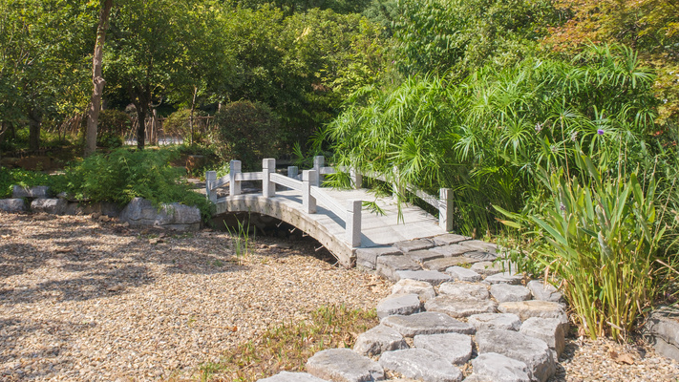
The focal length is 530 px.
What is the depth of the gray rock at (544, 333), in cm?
333.0
